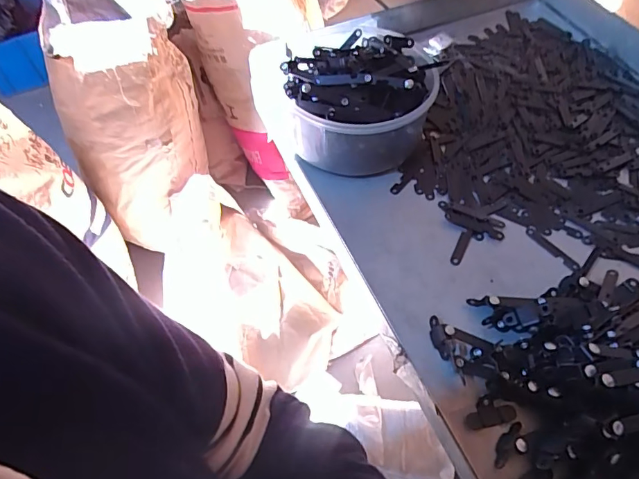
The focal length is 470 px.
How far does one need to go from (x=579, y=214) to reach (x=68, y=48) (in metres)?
1.109

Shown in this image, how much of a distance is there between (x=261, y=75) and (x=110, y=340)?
1.054 m

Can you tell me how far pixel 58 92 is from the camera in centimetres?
104.4

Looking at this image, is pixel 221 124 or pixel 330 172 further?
pixel 221 124

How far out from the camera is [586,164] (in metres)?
0.448

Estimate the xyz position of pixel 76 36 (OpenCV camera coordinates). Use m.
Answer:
(-0.542, -0.454, 1.040)

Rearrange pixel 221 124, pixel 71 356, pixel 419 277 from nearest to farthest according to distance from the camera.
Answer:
pixel 71 356 < pixel 419 277 < pixel 221 124

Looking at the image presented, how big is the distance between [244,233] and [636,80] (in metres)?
0.892

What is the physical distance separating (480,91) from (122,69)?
78.1 centimetres

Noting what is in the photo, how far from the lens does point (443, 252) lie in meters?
0.398

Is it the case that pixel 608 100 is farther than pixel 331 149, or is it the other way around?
pixel 608 100

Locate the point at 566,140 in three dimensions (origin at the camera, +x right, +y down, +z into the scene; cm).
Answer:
(24.7, -9.9, 46.6)

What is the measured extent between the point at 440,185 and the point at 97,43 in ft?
3.037

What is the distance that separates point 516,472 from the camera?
302 millimetres

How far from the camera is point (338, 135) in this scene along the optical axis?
0.402m

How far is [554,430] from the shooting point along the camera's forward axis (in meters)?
0.296

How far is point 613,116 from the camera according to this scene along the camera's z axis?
48.3 centimetres

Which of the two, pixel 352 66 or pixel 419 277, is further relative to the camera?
pixel 352 66

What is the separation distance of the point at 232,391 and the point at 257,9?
1083 millimetres

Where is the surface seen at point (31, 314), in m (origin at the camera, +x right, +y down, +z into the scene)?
(-0.108, 0.028, 0.175)

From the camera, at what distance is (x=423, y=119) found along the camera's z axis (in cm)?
47.1

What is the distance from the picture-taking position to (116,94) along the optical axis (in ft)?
3.303

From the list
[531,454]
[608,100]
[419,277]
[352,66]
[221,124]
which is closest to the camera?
[531,454]
